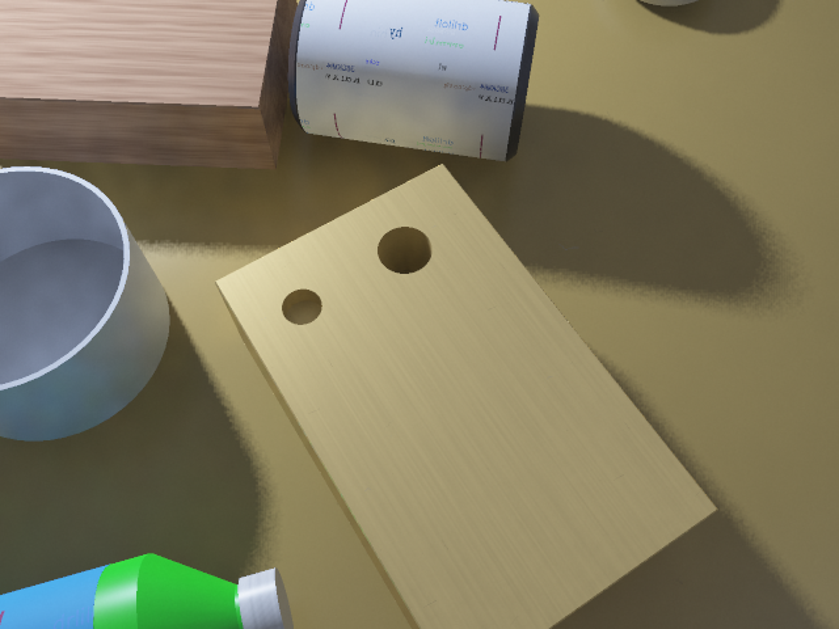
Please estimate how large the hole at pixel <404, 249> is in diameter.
About 2.2 cm

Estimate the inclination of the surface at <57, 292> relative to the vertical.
About 90 degrees

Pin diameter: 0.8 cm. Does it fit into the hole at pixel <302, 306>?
Yes

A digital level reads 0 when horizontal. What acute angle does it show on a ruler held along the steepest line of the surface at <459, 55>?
About 29 degrees

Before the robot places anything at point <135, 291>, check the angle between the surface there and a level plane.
About 90 degrees

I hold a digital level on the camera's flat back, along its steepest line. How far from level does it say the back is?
About 26 degrees

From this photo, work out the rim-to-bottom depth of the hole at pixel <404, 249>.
About 3.6 cm

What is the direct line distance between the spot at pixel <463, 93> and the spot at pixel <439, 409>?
About 14.9 cm

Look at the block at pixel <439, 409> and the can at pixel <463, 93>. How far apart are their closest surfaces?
About 3.1 cm

